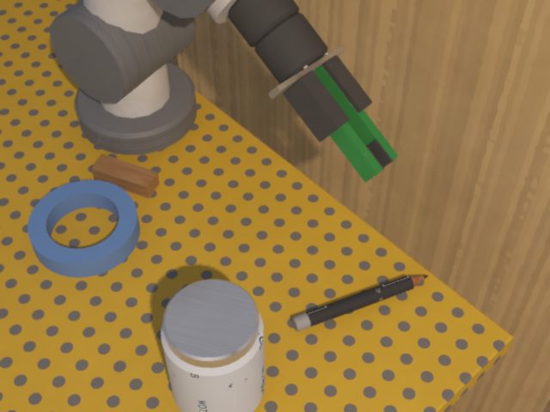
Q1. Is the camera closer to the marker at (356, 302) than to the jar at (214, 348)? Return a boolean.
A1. False

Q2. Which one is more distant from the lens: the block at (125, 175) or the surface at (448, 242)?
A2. The surface at (448, 242)

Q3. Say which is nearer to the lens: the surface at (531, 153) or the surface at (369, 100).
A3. The surface at (369, 100)

